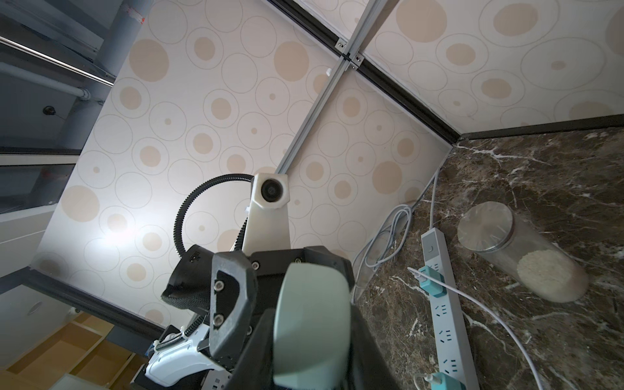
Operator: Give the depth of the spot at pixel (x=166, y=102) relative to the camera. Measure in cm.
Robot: Looks like 63.6 cm.
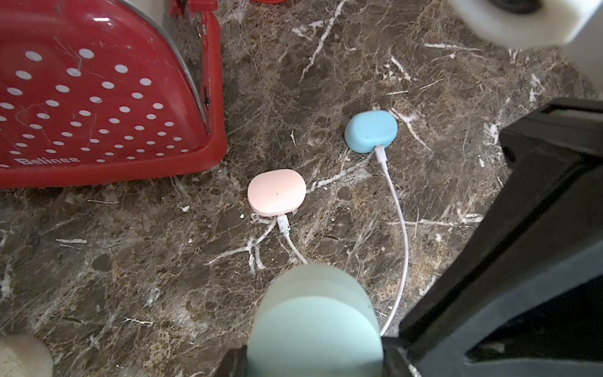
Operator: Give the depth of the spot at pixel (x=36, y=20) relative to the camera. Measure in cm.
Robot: Looks like 14.6 cm.
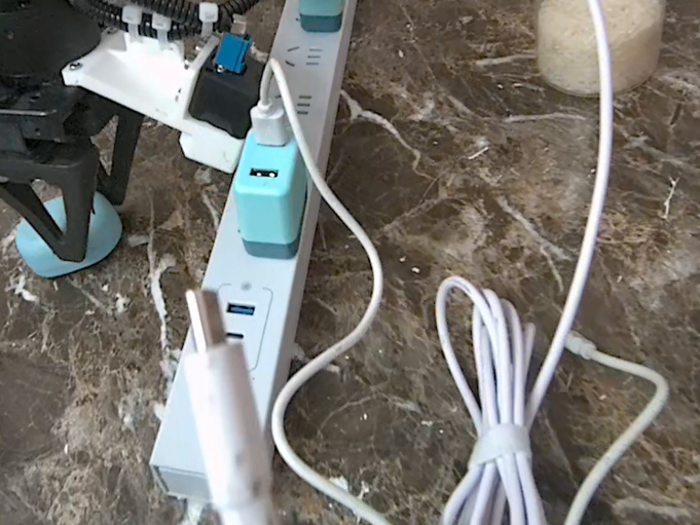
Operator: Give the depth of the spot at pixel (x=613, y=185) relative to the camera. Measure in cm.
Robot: Looks like 35.9 cm.
